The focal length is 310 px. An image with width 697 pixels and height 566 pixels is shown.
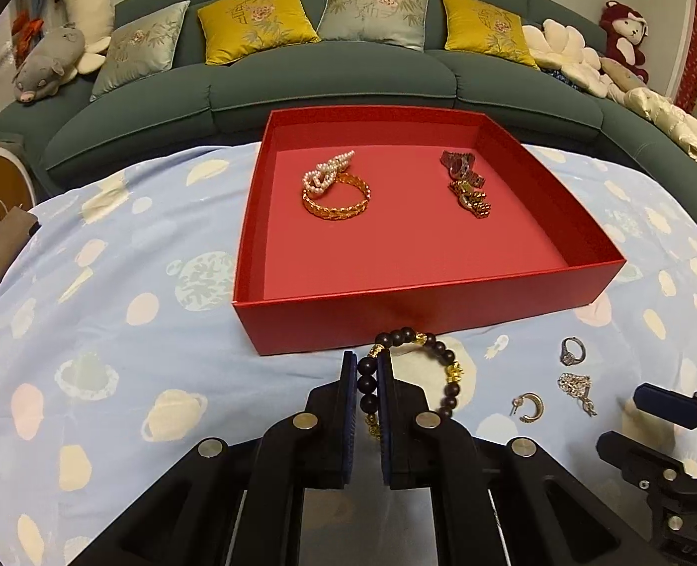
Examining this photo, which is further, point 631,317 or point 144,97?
point 144,97

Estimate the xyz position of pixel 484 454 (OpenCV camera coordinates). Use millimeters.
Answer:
(35, 46, 67)

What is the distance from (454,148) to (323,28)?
1.015 metres

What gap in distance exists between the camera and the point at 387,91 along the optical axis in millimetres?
714

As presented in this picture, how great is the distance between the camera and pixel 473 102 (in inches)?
29.39

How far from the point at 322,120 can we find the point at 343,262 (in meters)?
0.174

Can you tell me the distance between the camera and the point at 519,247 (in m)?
0.219

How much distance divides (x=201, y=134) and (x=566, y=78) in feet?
4.653

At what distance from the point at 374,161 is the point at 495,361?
22.3cm

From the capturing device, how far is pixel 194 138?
74.3 cm

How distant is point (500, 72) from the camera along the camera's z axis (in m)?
0.753

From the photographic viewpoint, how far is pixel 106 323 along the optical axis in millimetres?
172

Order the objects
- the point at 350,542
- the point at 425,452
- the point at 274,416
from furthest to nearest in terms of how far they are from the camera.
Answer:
the point at 274,416 → the point at 350,542 → the point at 425,452

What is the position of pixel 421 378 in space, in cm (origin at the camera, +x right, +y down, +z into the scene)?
(3.8, 5.1, 15.5)

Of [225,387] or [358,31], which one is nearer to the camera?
[225,387]

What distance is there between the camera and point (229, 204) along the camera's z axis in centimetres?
24.8

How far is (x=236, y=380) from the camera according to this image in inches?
6.05
